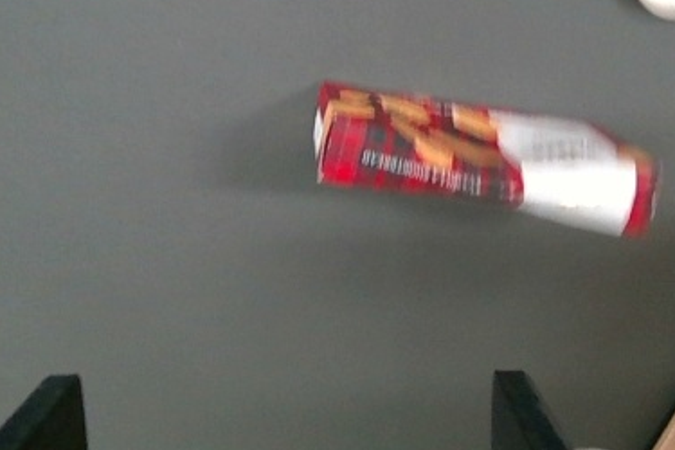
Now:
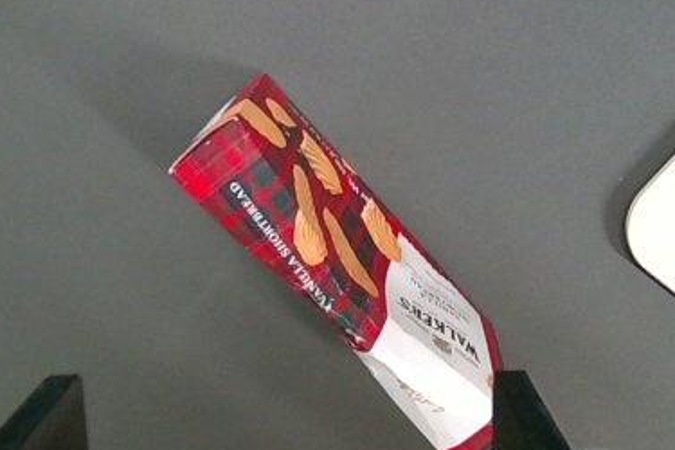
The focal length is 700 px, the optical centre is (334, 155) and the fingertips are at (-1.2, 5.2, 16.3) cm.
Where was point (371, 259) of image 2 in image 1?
[483, 138]
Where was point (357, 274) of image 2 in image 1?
[480, 155]
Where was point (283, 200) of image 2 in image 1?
[401, 141]
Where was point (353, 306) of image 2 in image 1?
[493, 178]
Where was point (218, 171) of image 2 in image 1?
[349, 156]
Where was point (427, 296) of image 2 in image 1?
[538, 135]
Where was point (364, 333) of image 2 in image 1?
[513, 191]
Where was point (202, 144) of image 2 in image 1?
[327, 148]
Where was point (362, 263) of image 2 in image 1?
[479, 145]
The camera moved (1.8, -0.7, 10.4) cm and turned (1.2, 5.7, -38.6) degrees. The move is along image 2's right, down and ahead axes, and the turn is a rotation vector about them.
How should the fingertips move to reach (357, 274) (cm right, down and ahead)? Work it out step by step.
Same point in image 1: (480, 155)
Lens distortion: small
With the camera's turn undone = (480, 155) rotated by (-1.2, -5.7, 38.6) degrees = (378, 236)
Disparity in y = 236 - 274 = -38 px
Pixels from centre = 236 - 155 = 81 px
Depth = (focal length * move down - pixels from centre * move ahead) / disparity = (700 * (-0.7) - 81 * 10.4) / (-38) = (-490 - 842.4) / (-38) = -1332.4 / (-38) = 35.1 cm
Right of the camera = (x - centre x) * depth / focal length = (357 - 334) * 35.1 / 700 = 1.2 cm
Down from the camera = (y - centre y) * depth / focal length = (274 - 155) * 35.1 / 700 = 6.0 cm
From the fingertips = (right, down, depth) - fingertips = (1.2, 6.0, 35.1) - (-1.2, 5.2, 16.3) = (2.4, 0.8, 18.8) cm
Between the fingers? no
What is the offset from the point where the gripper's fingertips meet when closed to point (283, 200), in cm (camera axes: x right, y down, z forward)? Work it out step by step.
Same point in image 1: (401, 141)
Lens distortion: small
With the camera's turn undone = (401, 141) rotated by (-1.2, -5.7, 38.6) degrees = (326, 177)
Disparity in x = 326 - 283 = 43 px
Pixels from centre = 326 - 334 = -8 px
Depth = (focal length * move right - pixels from centre * move ahead) / disparity = (700 * 1.8 - (-8) * 10.4) / 43 = (1260 - (-83.2)) / 43 = 1343.2 / 43 = 31.2 cm
Right of the camera = (x - centre x) * depth / focal length = (283 - 334) * 31.2 / 700 = -2.3 cm
Down from the camera = (y - centre y) * depth / focal length = (200 - 155) * 31.2 / 700 = 2.0 cm
From the fingertips = (right, down, depth) - fingertips = (-2.3, 2.0, 31.2) - (-1.2, 5.2, 16.3) = (-1.1, -3.2, 14.9) cm
Between the fingers? no
